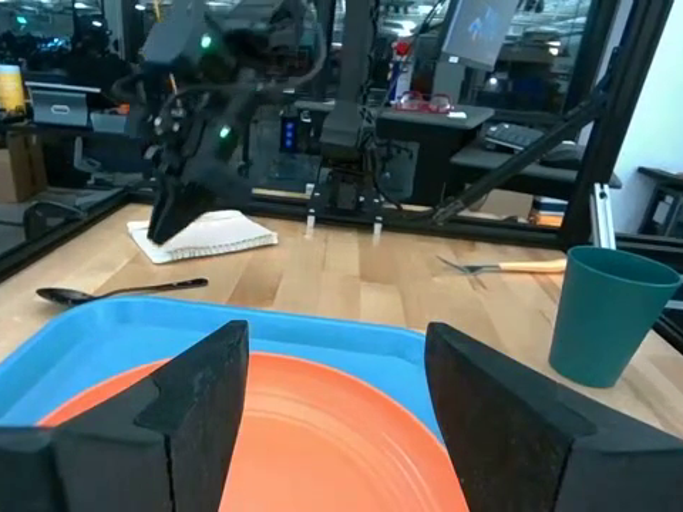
From the fingertips, how far forward (along the gripper axis) is the spoon at [69, 297]? Reply in plain English.
=> 31.5 cm.
Along the approach direction, how far is the tray at [113, 334] past the fingertips? Reply in plain English.
=> The tray at [113, 334]: 27.2 cm.
What's the camera's distance to the cup at [619, 290]? Reply in plain English.
=> 37.1 cm.
In which direction and by how much should the end effector translate sideways to align with the spoon at [69, 297]? Reply in plain English.
=> Estimate: 23.2 cm left.
